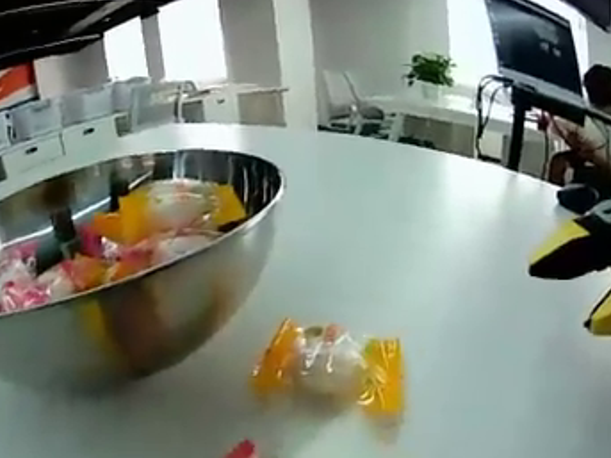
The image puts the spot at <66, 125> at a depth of 2017 mm.
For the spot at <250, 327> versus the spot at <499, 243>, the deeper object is the spot at <499, 243>.
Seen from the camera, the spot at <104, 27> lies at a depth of 5239 mm.
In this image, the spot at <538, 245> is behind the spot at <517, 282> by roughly 70 mm.
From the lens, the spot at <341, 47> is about 4630 mm away.
